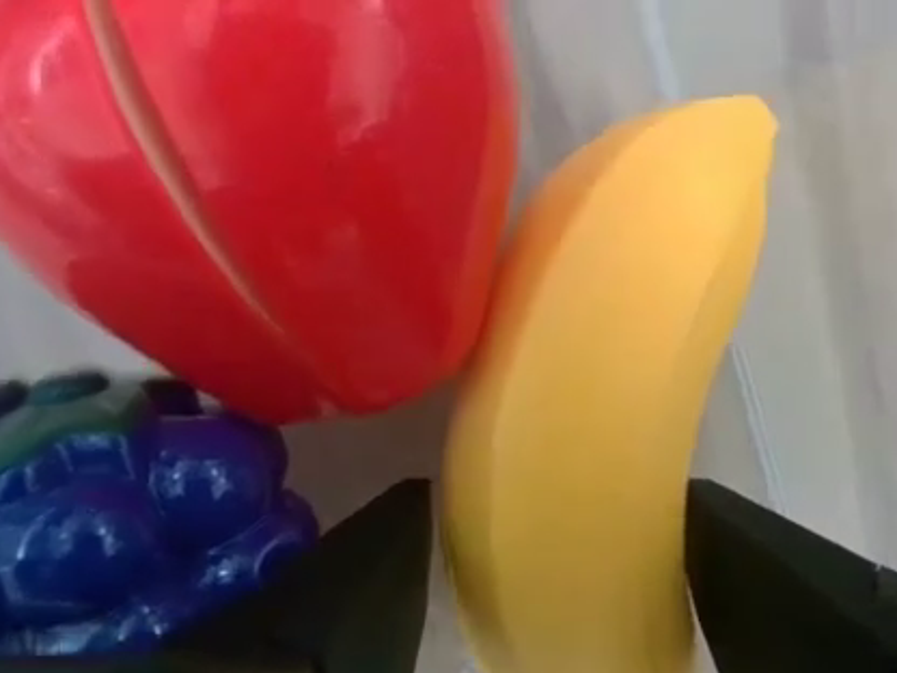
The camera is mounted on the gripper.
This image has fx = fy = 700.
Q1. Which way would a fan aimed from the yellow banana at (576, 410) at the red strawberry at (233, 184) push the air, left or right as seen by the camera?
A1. Left

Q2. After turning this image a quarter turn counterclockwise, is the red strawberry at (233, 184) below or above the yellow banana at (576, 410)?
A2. Below

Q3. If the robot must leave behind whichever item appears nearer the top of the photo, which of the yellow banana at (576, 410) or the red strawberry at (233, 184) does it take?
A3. The yellow banana

